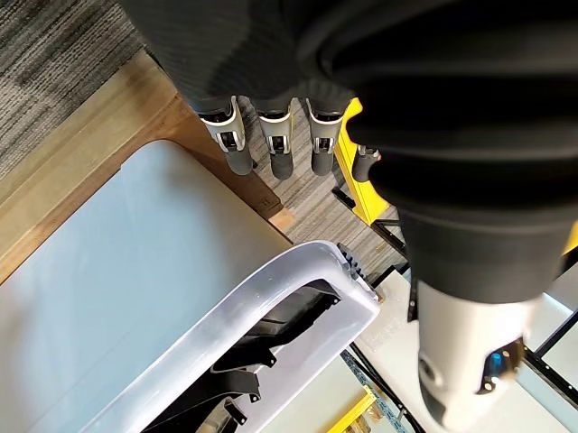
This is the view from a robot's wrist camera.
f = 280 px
1. What's the range from the camera to point (x=316, y=252)?
about 22.7 centimeters
2. For this image, determine the depth of point (x=135, y=400).
about 21.5 centimeters
3. By how much does the camera's distance to point (x=133, y=36) exceed its distance to point (x=237, y=323)?
about 30.0 centimeters
4. Find the distance between point (x=198, y=348) and the camera.
about 21.6 centimeters
5. What's farther from the viewpoint: point (x=131, y=156) or point (x=509, y=146)?
point (x=131, y=156)
6. What is the distance between point (x=316, y=252) and point (x=131, y=156), measured point to point?
about 36.4 centimeters
7. Work out how far point (x=237, y=323) is from point (x=509, y=146).
about 20.6 centimeters
